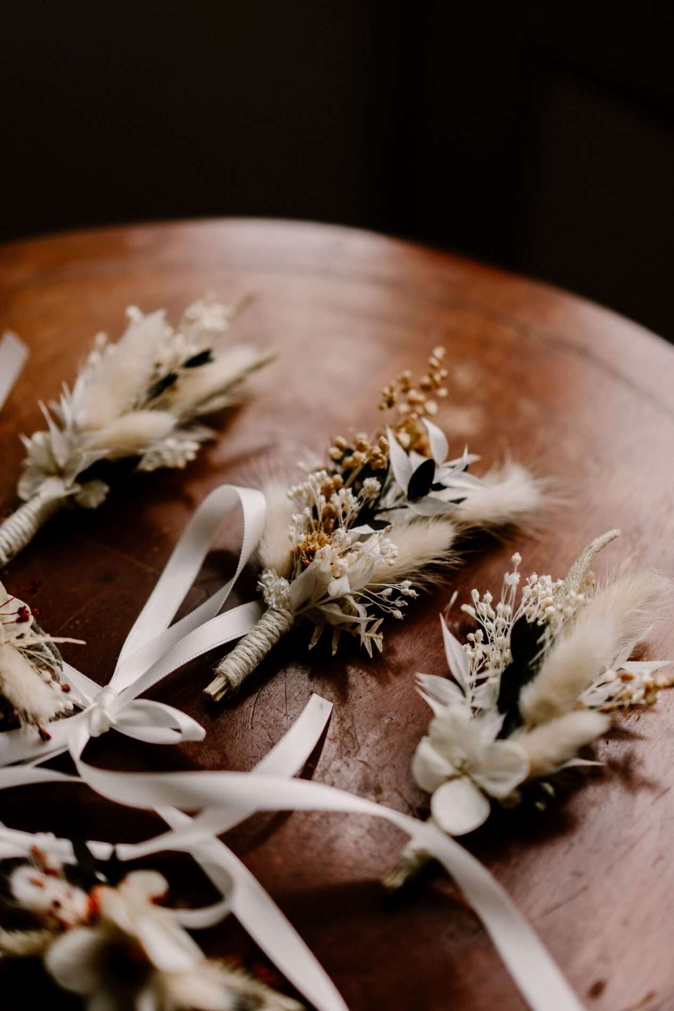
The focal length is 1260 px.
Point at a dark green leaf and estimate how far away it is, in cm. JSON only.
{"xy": [518, 670], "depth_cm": 29.4}
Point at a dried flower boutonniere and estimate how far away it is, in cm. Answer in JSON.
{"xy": [370, 527], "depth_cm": 32.6}
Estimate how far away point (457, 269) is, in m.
0.451
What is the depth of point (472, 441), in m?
0.378
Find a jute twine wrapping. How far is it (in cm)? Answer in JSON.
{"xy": [249, 652], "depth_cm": 30.5}
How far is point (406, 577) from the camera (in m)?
0.330
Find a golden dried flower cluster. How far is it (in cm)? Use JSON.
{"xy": [416, 401], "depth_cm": 35.5}
